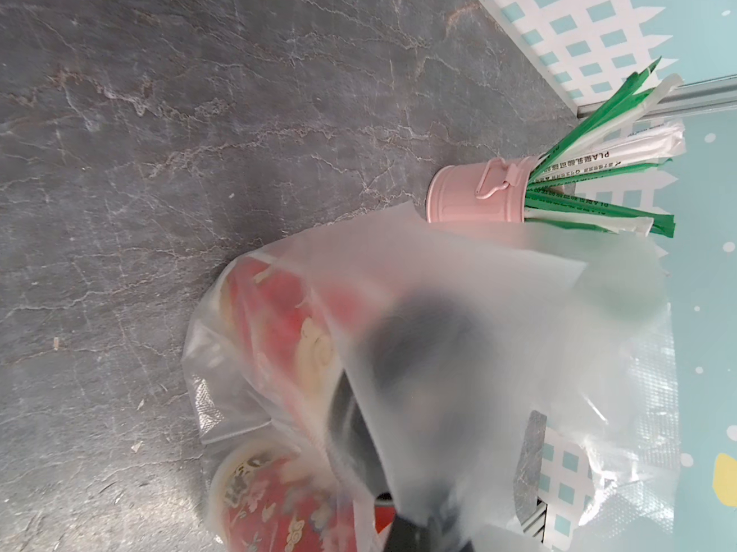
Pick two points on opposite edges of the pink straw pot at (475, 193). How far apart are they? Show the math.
Actual size: about 5.6 cm
Edges: (482, 162), (482, 221)
Size in pixels = 221 - 162 = 59 px
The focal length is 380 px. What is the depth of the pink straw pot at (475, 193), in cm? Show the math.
Distance = focal length * actual size / size in pixels = 380 * 5.6 / 59 = 36.1 cm
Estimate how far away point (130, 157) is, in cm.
21.2
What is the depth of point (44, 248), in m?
0.190
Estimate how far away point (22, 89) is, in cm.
17.9
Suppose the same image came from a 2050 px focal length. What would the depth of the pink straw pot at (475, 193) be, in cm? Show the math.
Distance = focal length * actual size / size in pixels = 2050 * 5.6 / 59 = 194.6 cm
